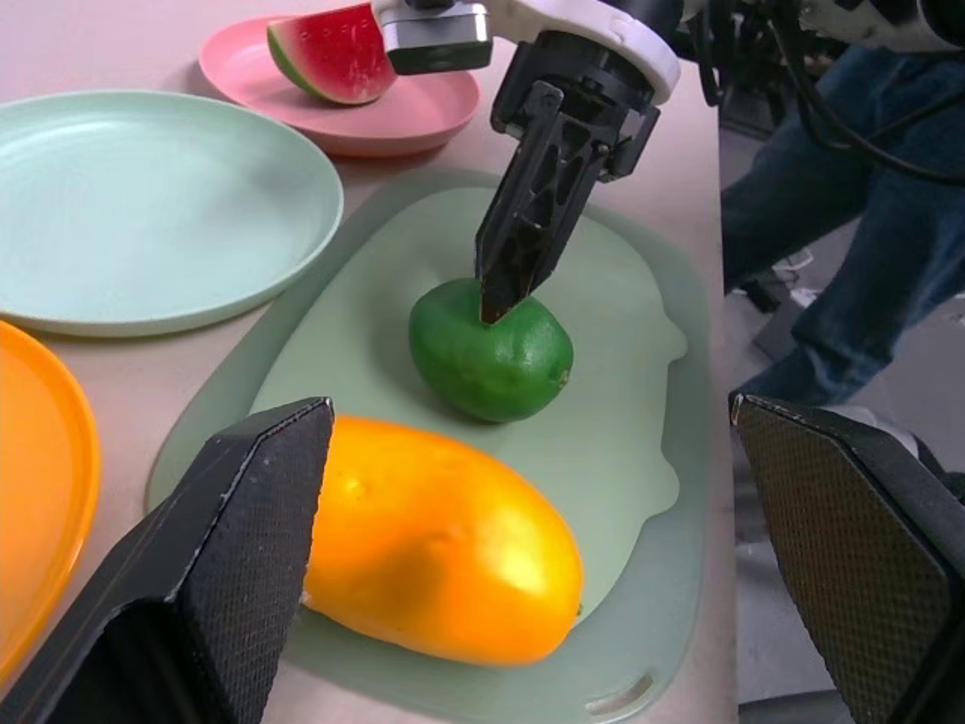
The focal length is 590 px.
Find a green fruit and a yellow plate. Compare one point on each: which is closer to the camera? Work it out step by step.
Green fruit: at (501, 370), depth ≈ 19.8 cm
Yellow plate: at (49, 433), depth ≈ 17.3 cm
Comparison: 17.3 < 19.8
Answer: yellow plate
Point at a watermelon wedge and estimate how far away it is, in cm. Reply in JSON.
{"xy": [329, 53], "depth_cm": 34.3}
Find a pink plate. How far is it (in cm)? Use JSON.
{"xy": [424, 109], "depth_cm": 38.5}
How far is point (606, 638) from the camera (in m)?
0.17
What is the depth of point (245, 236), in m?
0.27
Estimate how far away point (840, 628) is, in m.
0.07
